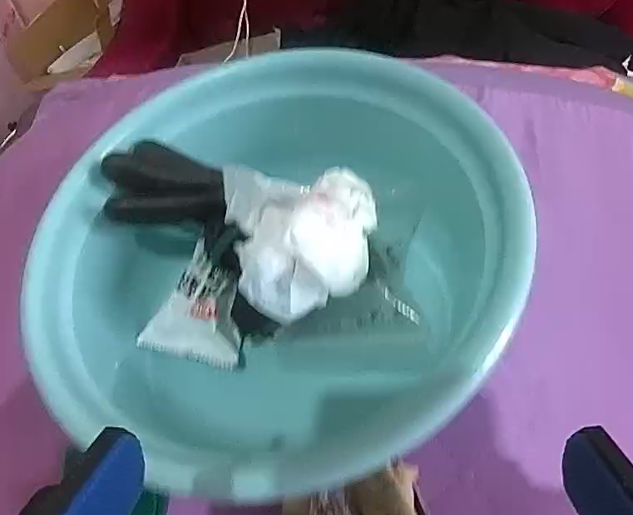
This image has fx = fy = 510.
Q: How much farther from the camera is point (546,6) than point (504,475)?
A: 562 mm
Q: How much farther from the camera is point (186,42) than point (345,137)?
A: 683 mm
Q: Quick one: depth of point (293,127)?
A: 342 mm
